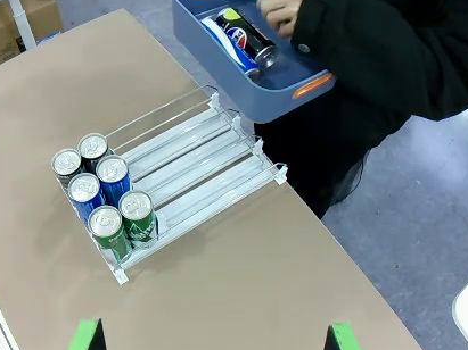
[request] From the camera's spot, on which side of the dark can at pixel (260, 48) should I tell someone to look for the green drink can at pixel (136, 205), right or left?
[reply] Left.
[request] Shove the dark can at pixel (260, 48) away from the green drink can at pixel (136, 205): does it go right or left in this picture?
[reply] Right.
